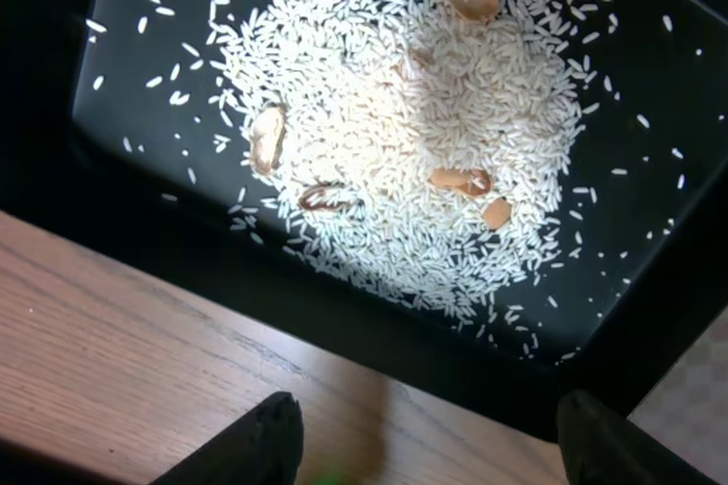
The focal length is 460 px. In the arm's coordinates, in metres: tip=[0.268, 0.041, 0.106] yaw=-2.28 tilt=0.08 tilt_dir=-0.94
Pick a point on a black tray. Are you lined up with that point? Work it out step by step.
Black tray: pixel (55, 175)
Where the gripper would land: (419, 235)
Error right in the picture ~ -0.145 m
Error up in the picture ~ 0.029 m
Picture right, in the arm's axes = (cos(yaw), sin(yaw)) = (cos(-2.28), sin(-2.28)) = (-0.651, -0.759)
Picture up, in the arm's axes = (-sin(yaw), cos(yaw)) = (0.759, -0.651)
Move = error right * picture right + error up * picture up = -0.145 * (-0.651, -0.759) + 0.029 * (0.759, -0.651) = (0.116, 0.091) m
New position = tip + move = (0.268, 0.041) + (0.116, 0.091) = (0.384, 0.132) m
Distance to move = sqrt(0.116**2 + 0.091**2) = 0.147 m
Lined up (within 0.02 m)? 0.147 >= 0.02, so no
